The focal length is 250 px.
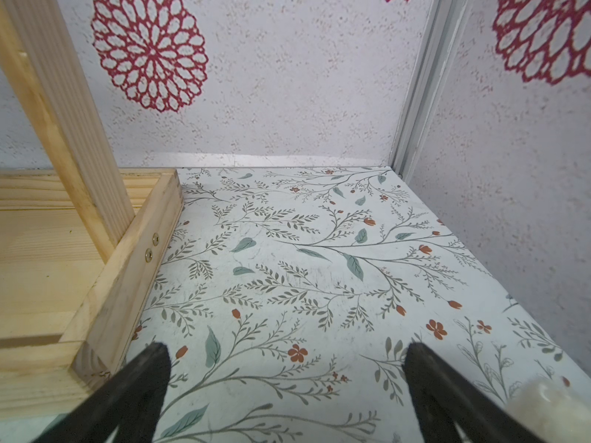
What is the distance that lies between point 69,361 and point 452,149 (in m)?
0.50

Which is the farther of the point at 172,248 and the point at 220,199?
the point at 220,199

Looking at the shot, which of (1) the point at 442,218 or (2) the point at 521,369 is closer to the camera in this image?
(2) the point at 521,369

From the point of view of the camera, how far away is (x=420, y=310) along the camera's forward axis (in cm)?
25.2

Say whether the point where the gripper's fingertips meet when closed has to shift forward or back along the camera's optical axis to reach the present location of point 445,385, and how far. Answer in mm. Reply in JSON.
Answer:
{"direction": "back", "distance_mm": 21}

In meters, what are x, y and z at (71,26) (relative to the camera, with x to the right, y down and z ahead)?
(-0.346, -0.281, 0.364)

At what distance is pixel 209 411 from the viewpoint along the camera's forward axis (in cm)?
17.2

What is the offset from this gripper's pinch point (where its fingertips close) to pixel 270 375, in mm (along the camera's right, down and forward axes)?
(-17, 62, 97)

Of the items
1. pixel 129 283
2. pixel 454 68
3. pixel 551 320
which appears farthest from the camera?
pixel 454 68

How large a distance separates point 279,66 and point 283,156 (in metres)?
0.16

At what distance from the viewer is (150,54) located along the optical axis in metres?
0.40

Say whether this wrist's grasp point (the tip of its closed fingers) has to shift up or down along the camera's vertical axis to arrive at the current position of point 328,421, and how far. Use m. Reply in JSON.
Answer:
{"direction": "down", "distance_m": 0.080}

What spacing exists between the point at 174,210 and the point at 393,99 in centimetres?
44.7

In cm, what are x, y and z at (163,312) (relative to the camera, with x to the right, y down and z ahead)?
(-12.1, 7.7, 22.4)

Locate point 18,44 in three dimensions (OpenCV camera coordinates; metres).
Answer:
(-0.155, -0.092, 0.131)

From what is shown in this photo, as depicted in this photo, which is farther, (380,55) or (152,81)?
(380,55)

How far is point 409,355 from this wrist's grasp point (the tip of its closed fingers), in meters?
0.05

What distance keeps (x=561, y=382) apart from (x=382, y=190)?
290 millimetres

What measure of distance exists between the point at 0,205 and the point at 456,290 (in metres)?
0.57

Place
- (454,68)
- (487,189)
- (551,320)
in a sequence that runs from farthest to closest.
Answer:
(454,68) > (487,189) > (551,320)

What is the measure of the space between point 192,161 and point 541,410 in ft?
1.76

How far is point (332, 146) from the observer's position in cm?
52.7

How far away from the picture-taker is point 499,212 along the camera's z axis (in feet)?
1.09

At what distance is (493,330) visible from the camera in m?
0.24

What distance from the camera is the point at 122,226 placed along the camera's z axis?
223mm

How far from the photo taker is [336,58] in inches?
17.32

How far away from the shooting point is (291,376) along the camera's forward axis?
0.19 meters
